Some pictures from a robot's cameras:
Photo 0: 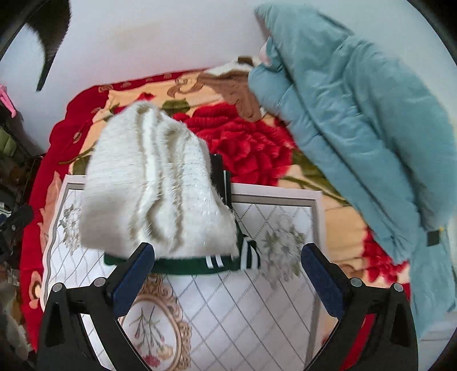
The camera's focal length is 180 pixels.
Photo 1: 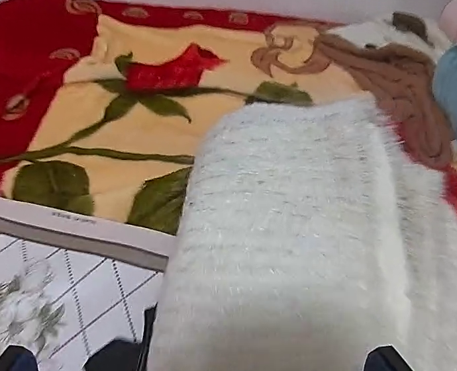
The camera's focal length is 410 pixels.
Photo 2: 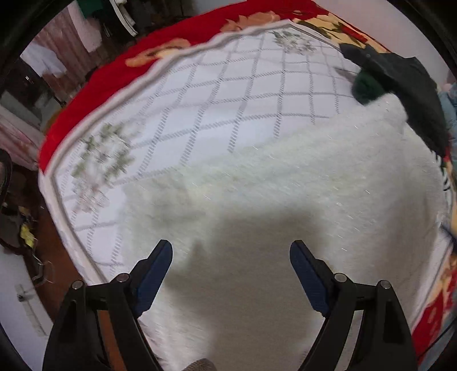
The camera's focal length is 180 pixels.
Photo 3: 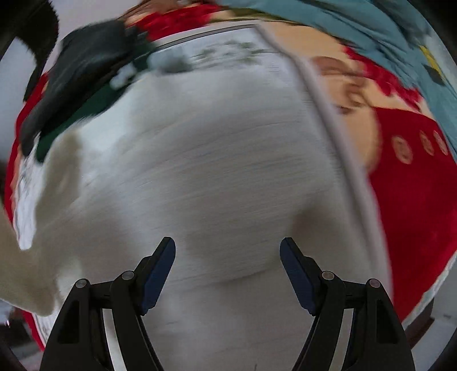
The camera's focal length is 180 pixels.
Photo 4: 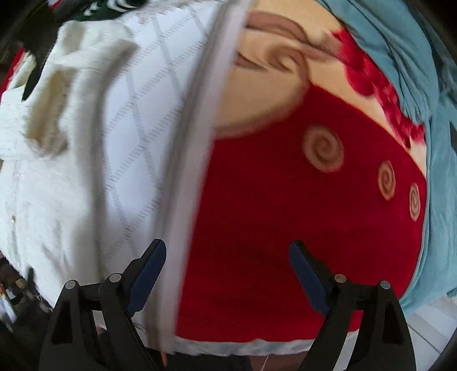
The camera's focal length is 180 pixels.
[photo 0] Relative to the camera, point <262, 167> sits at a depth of 56.3 cm.
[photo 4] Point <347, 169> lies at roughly 10.7 cm from the camera.
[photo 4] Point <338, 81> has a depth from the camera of 10.0 cm.
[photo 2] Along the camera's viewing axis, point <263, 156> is 20.6 cm out.
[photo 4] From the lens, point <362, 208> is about 11.0 cm away.
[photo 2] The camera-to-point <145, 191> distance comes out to 19.4 cm.
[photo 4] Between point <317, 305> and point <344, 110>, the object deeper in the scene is point <344, 110>.
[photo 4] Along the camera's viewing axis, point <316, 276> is 7.1 cm out.
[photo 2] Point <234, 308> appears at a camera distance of 16.2 cm.
